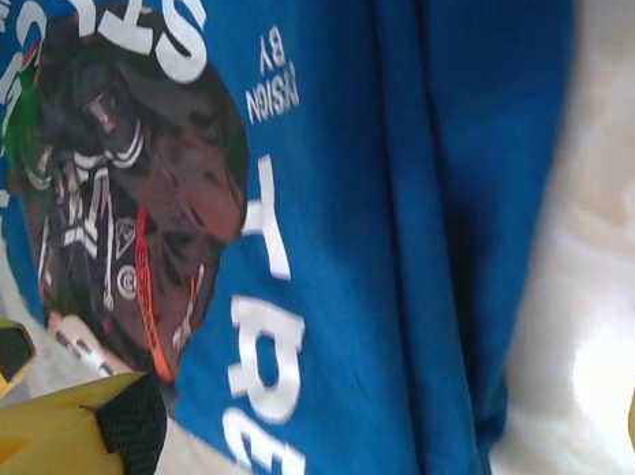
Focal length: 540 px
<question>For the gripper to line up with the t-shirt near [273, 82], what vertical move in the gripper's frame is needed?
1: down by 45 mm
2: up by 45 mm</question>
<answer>2: up by 45 mm</answer>
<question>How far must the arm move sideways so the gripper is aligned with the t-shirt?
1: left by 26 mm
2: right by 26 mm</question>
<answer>1: left by 26 mm</answer>
